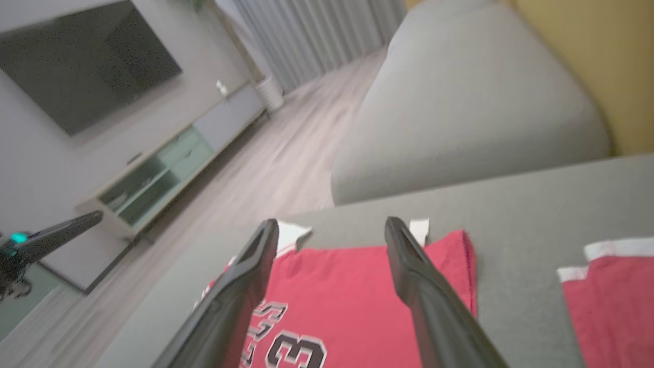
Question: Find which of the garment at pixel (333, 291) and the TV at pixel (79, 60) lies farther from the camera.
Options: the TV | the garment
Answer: the TV

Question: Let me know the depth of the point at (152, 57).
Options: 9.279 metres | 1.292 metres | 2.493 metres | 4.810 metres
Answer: 2.493 metres

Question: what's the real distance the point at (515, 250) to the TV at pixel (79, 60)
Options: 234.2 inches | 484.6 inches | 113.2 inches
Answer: 113.2 inches

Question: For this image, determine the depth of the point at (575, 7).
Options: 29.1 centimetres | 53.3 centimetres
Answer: 53.3 centimetres

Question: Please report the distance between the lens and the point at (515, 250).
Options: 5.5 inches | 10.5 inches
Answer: 10.5 inches

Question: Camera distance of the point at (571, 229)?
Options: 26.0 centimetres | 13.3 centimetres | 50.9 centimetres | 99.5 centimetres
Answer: 26.0 centimetres

